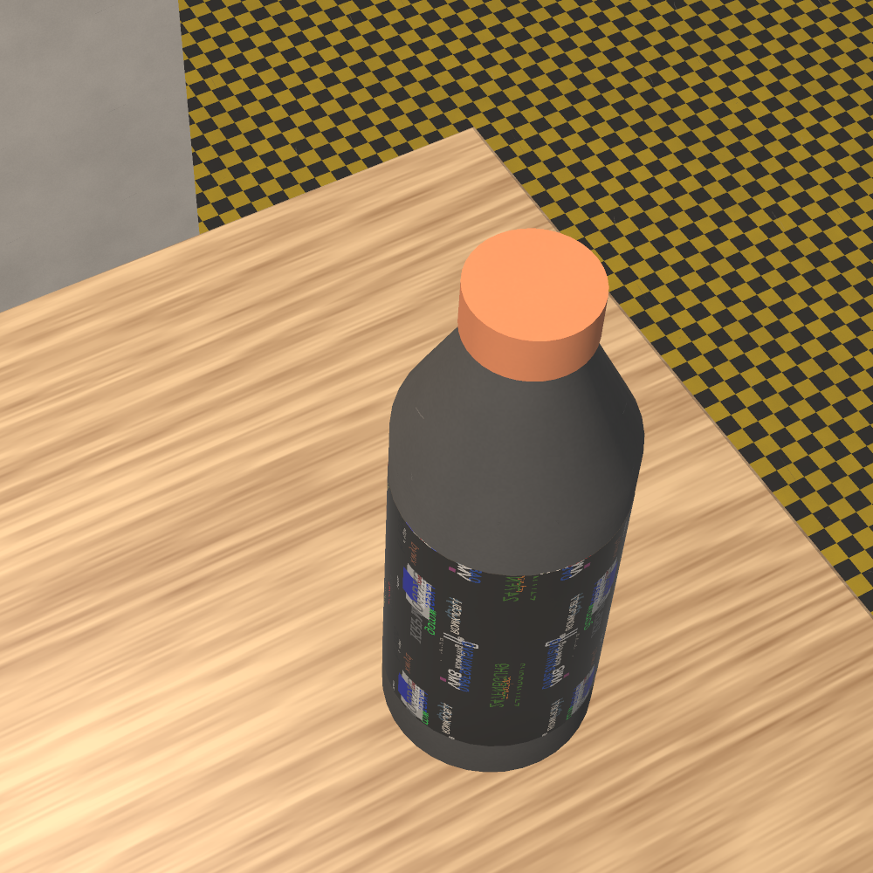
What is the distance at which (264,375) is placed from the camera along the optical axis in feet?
1.892

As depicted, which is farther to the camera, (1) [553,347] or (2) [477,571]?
(2) [477,571]

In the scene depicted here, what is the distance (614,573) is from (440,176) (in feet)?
0.703

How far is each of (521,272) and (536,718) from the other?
14.0cm

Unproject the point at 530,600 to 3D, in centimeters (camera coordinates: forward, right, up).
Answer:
(43.3, 2.1, -3.7)

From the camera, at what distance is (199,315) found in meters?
0.589

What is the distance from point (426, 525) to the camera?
1.387ft

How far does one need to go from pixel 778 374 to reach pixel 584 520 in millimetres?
1082

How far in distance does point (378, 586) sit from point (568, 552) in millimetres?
123

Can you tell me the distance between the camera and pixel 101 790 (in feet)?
1.625

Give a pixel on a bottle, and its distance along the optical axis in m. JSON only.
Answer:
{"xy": [507, 509], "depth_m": 0.408}

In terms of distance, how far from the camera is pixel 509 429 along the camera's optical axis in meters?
0.399

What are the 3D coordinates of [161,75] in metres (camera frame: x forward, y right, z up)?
(0.943, -0.135, 0.177)

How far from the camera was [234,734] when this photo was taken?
1.660 ft

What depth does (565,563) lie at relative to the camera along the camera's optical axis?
424mm

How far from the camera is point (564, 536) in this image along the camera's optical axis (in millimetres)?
414

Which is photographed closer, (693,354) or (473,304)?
(473,304)

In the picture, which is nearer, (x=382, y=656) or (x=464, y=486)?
(x=464, y=486)
